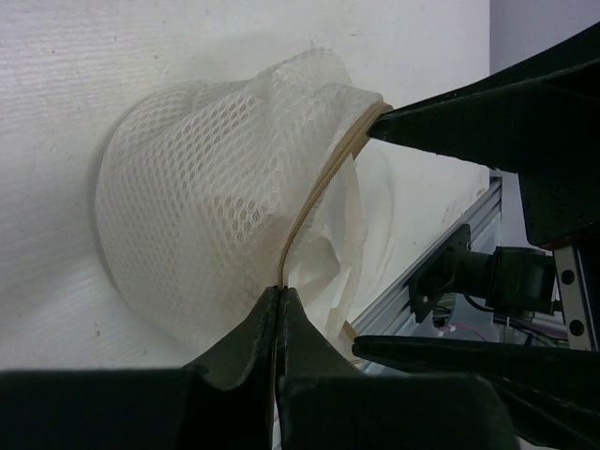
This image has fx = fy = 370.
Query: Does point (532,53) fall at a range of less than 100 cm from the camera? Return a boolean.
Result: true
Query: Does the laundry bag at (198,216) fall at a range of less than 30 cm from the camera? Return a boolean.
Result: true
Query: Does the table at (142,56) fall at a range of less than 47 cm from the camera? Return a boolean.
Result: true
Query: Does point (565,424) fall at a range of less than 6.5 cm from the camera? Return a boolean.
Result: false
